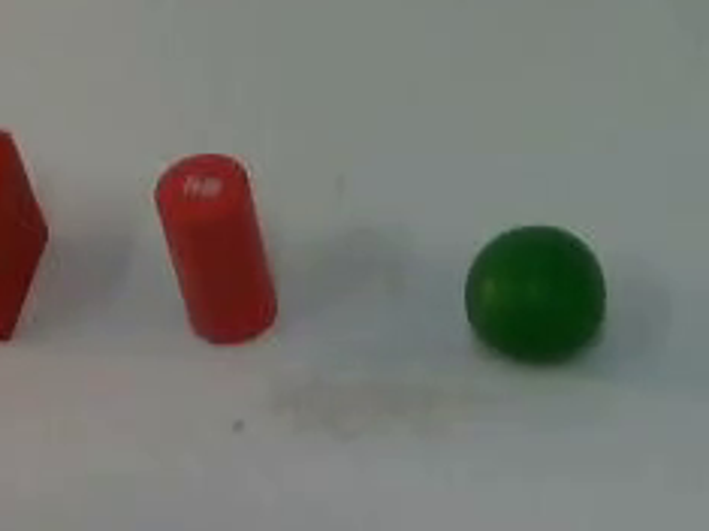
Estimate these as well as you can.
Q1. What's the camera depth reading for the green ball in cm?
A1. 56.4 cm

Q2. would the green ball be more than 10 cm across
Write 1 for yes and 0 for no.
A2. 0

Q3. Width across the red cylinder, please. In cm, please.
A3. 2.7 cm

Q4. Can you tell how far the red cylinder is from the camera in cm?
A4. 55.6 cm

